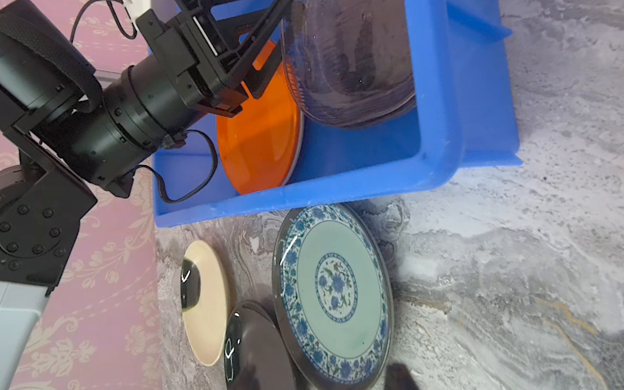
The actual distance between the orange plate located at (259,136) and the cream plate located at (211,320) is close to 10 inches.
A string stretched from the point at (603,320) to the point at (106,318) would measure 31 inches.
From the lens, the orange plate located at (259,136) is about 16 inches away.
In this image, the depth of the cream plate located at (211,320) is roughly 21 inches.
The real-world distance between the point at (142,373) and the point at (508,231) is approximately 30 inches.
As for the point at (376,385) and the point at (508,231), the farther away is the point at (376,385).
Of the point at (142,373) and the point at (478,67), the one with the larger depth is the point at (142,373).
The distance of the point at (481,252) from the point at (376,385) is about 5 inches.
